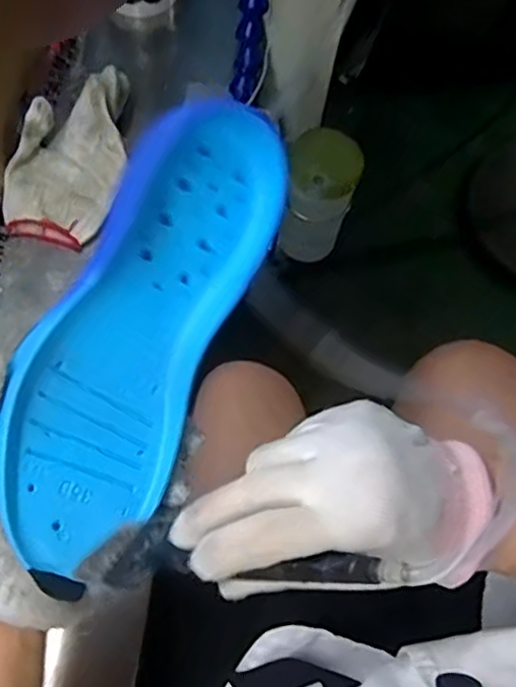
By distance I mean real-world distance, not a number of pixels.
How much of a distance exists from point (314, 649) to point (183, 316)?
194 millimetres

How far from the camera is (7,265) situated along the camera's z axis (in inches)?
23.22

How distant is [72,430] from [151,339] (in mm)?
60

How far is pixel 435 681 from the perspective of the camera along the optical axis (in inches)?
10.43

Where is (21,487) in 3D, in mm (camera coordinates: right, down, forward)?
(-113, 68, 296)

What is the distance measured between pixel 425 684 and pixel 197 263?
0.22 meters

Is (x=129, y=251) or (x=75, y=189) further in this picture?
(x=75, y=189)

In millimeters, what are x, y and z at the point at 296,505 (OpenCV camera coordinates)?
(14, 65, 256)

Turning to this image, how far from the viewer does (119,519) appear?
1.052 ft

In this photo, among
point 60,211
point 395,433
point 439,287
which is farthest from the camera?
point 439,287

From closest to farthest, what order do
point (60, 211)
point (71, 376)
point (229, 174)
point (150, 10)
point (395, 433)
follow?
point (395, 433) < point (71, 376) < point (229, 174) < point (60, 211) < point (150, 10)

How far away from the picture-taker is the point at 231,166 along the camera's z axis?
0.35 meters

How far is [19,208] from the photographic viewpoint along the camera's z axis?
2.000ft

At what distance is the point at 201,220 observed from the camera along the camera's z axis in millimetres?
345

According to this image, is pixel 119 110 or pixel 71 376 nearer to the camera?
pixel 71 376

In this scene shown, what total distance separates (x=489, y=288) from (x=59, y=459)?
1266 millimetres

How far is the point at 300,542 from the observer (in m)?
0.25

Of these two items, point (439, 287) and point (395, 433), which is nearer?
point (395, 433)

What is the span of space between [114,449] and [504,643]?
0.652ft

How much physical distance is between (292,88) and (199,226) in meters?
0.65

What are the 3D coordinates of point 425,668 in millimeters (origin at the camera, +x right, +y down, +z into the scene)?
(71, 140, 276)

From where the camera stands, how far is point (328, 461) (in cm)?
26.2

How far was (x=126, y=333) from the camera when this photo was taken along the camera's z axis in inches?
12.94
